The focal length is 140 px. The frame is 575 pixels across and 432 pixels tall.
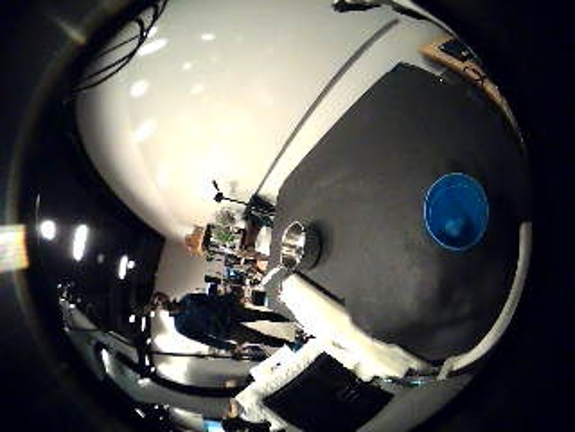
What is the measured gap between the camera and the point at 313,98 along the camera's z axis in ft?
1.841

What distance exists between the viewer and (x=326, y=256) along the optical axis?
1.449 feet

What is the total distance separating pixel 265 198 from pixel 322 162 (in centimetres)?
91.9

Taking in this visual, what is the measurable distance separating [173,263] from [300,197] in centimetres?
612.6

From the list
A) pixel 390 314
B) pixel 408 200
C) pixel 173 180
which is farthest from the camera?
pixel 173 180

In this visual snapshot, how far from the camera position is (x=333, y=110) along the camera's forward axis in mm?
597

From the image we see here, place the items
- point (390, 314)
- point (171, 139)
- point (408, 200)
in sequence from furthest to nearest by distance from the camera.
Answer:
point (171, 139), point (408, 200), point (390, 314)

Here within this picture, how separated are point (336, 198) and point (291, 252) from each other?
294 mm

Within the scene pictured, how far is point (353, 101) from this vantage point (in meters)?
0.523

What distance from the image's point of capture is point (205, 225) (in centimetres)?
242.2

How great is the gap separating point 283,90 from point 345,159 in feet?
1.591

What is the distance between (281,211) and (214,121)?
30.12 inches

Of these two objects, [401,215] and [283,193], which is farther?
[283,193]

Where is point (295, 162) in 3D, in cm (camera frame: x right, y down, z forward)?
(6.9, -37.5, 97.5)

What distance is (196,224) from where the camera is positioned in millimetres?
2423

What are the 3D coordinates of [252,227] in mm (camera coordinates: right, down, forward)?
(-435, 181, 1734)

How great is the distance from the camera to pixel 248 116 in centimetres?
69.0

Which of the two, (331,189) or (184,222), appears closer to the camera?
(331,189)

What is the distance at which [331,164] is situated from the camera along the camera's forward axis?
57.8cm

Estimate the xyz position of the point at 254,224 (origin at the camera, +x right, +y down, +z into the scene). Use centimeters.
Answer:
(-41.8, 13.6, 176.5)

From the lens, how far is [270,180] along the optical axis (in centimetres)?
119.7

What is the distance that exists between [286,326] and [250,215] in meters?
1.733

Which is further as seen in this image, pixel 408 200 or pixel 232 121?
pixel 232 121
